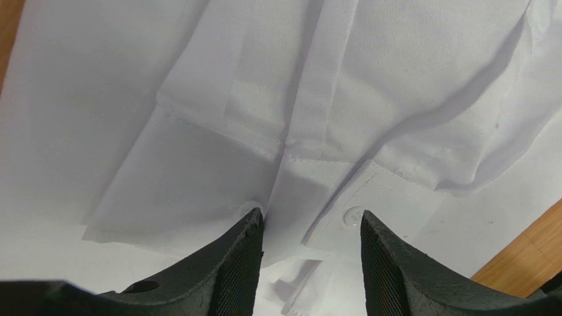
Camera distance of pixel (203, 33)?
About 12.5 cm from the camera.
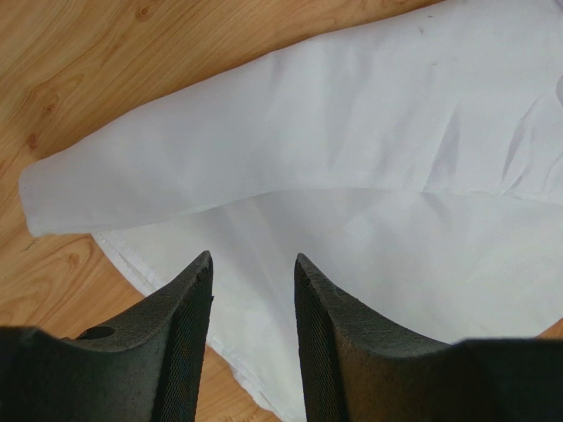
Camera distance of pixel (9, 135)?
About 20.6 cm from the camera.
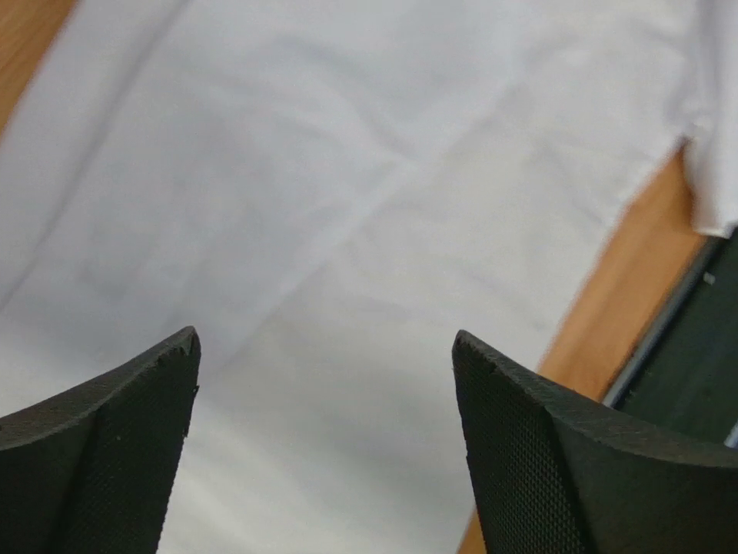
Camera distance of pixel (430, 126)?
About 31.0 cm from the camera.
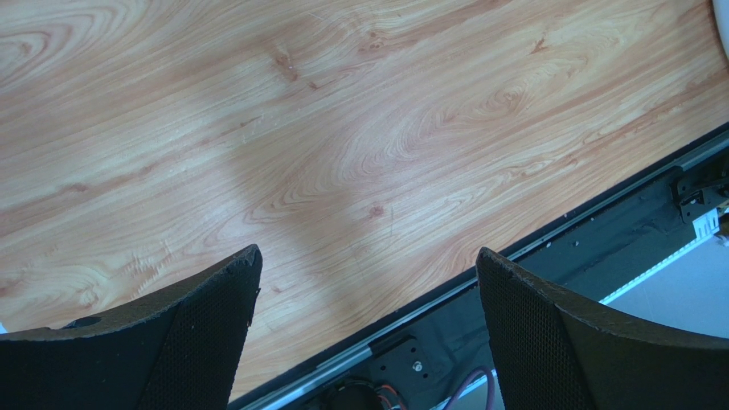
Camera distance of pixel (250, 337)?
About 38.3 cm from the camera.
